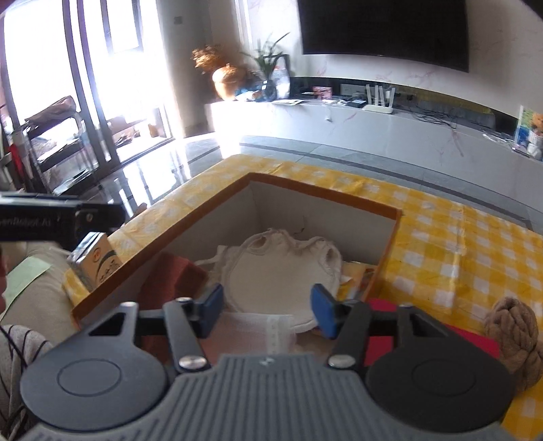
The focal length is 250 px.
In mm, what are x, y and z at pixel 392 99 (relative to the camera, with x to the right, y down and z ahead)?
(842, -874, 1417)

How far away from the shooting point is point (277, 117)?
1.876m

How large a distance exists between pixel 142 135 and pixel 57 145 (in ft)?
4.851

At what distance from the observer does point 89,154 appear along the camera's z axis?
1.767 m

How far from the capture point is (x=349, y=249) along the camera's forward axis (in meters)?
0.314

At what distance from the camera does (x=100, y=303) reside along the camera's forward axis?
0.683 ft

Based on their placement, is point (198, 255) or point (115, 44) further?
point (115, 44)

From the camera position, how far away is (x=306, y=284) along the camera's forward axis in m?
0.265

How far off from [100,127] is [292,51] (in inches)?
69.62

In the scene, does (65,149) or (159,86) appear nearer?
(65,149)

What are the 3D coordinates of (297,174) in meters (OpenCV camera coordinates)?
(0.066, -0.125, 0.575)

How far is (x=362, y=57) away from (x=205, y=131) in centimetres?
168.7

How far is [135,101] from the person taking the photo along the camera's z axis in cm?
264.7

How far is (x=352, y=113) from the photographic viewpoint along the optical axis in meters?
1.501

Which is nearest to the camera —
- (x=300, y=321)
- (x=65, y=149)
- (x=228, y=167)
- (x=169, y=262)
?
(x=300, y=321)

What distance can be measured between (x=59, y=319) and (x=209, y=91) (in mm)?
2489

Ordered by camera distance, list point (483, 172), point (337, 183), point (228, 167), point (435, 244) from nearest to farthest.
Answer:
1. point (435, 244)
2. point (337, 183)
3. point (228, 167)
4. point (483, 172)

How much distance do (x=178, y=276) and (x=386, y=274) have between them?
0.265 metres

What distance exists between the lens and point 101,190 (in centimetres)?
173.0

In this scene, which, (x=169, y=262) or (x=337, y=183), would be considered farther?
(x=337, y=183)

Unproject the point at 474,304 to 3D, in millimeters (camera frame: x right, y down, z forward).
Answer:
(281, 103, 249)

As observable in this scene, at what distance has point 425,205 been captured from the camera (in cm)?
42.9

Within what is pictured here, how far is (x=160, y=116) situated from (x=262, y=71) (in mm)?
1281
